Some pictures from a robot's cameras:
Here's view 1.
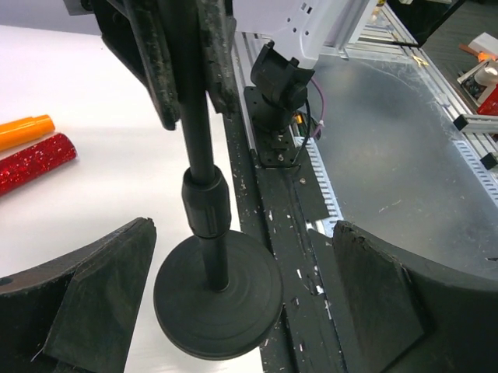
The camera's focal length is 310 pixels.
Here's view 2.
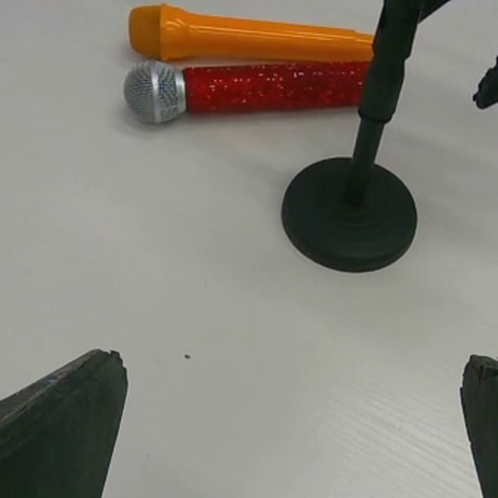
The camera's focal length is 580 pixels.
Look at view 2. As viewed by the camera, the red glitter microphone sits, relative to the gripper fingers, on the left.
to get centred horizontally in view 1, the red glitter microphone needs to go right.
